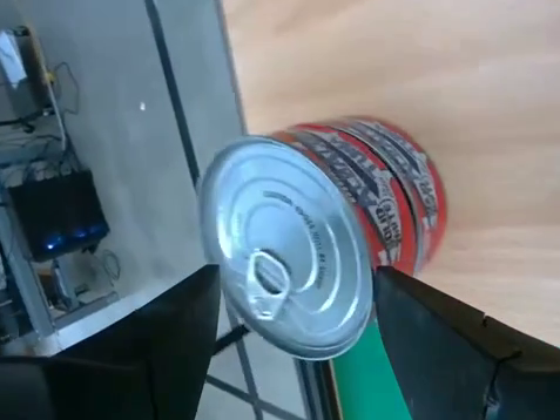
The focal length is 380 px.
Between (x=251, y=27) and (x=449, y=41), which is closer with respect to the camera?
(x=449, y=41)

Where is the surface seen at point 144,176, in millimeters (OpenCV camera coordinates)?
(-737, -182, 2046)

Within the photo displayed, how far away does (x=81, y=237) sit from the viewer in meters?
2.42

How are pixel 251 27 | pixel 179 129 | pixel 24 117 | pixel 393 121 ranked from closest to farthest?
pixel 393 121
pixel 251 27
pixel 179 129
pixel 24 117

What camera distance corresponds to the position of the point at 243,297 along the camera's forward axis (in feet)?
0.53

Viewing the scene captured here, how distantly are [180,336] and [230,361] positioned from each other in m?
2.11

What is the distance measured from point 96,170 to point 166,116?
0.92 metres

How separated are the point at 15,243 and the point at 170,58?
5.096 ft

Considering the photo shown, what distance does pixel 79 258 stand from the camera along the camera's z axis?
2.83 meters

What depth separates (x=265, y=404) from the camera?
192.2cm

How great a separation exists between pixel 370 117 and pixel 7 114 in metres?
3.38

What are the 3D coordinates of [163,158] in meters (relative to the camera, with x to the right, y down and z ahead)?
(-0.582, -0.254, 1.879)

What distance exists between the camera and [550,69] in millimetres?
124

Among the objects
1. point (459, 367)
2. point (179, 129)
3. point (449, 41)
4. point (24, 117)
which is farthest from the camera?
point (24, 117)

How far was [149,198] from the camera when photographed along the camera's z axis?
2082 mm

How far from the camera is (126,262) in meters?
2.53

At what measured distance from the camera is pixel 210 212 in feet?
0.52

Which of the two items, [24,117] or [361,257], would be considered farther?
[24,117]

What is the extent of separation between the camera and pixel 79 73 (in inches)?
85.21

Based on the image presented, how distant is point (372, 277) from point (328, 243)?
0.060ft

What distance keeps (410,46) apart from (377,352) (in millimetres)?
197

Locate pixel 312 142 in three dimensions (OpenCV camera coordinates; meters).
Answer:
(0.010, -0.022, 0.124)

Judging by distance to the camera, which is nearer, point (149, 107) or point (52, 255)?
point (149, 107)
